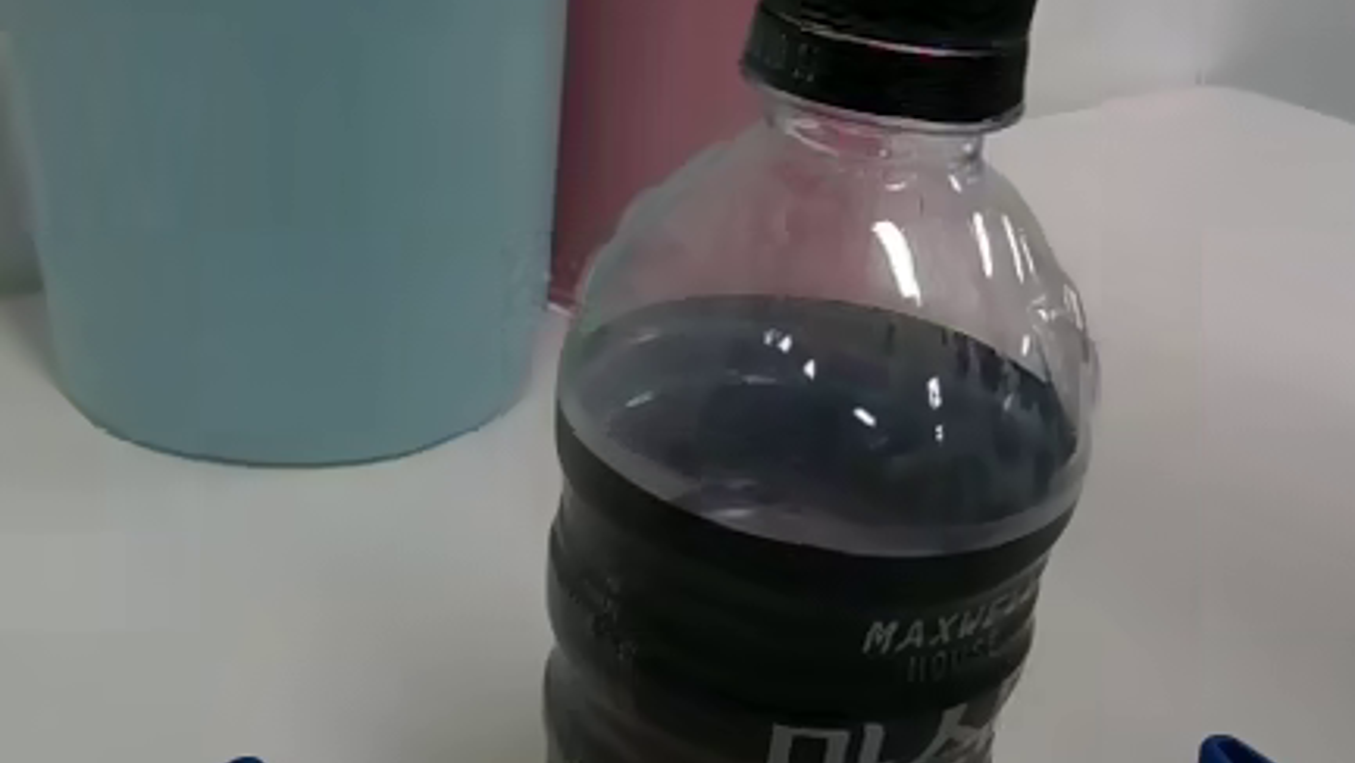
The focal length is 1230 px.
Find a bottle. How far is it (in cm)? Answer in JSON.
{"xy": [821, 448], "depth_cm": 13.3}
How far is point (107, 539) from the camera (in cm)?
31.2
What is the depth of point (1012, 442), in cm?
13.8
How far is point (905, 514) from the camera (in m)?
0.134
